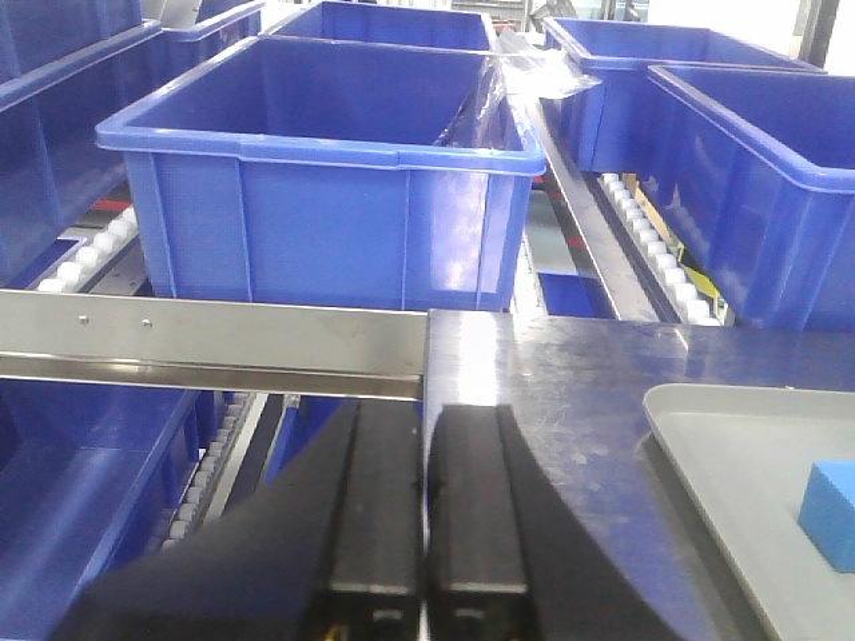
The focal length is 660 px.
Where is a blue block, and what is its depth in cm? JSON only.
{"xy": [834, 514], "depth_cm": 29.3}
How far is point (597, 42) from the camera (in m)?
1.288
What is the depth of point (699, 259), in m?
0.725
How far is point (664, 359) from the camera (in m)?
0.488
